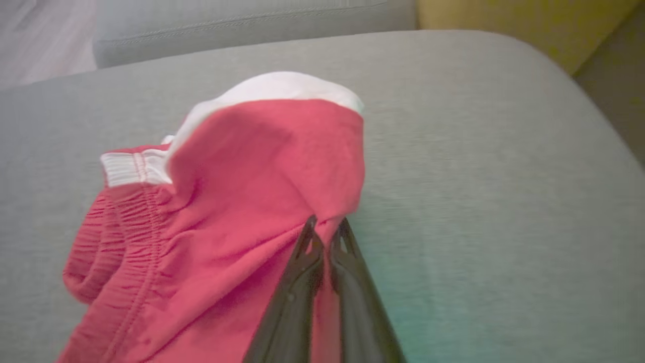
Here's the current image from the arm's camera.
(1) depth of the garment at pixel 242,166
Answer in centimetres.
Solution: Roughly 12.1 centimetres
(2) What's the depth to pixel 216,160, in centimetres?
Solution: Roughly 12.1 centimetres
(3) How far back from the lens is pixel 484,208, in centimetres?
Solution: Roughly 16.4 centimetres
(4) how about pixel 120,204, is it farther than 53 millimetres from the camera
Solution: Yes
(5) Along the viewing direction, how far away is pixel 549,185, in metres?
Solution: Roughly 0.172 metres
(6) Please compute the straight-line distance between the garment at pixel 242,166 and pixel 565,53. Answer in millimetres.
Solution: Roughly 541 millimetres
